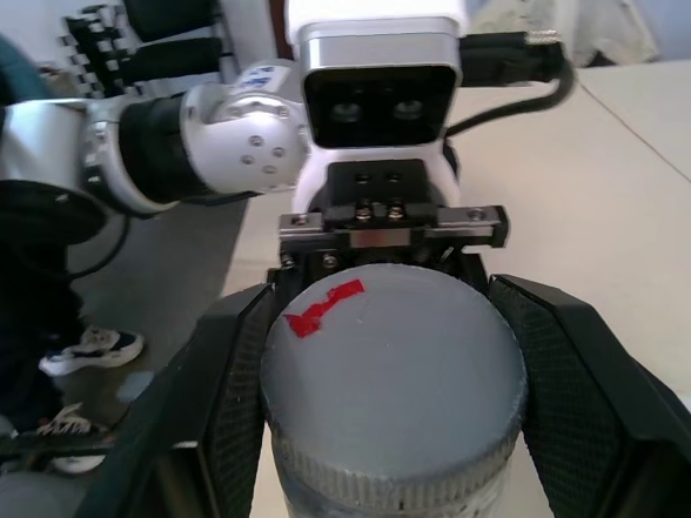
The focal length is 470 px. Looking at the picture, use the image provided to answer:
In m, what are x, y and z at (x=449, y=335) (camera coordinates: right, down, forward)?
(0.019, 0.014, 0.085)

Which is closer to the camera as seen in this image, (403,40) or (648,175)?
(403,40)

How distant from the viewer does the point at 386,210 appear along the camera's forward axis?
0.482ft

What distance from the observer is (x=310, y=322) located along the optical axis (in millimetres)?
89

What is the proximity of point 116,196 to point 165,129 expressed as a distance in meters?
0.05

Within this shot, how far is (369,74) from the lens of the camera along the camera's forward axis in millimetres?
118

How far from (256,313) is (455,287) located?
40 millimetres

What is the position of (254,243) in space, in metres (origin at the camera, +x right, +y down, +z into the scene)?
(-0.076, -0.013, 0.388)

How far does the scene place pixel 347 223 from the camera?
14.7 centimetres

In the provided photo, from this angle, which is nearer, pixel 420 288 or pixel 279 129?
pixel 420 288

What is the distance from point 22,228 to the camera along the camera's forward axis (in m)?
0.25

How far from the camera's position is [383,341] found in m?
0.09

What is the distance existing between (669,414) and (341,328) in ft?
0.17

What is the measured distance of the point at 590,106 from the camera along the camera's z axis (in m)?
0.53

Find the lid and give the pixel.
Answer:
(391, 383)

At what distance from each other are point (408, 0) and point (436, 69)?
1.8cm

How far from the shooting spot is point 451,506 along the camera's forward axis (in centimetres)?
7.2

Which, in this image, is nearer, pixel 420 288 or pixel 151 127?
pixel 420 288
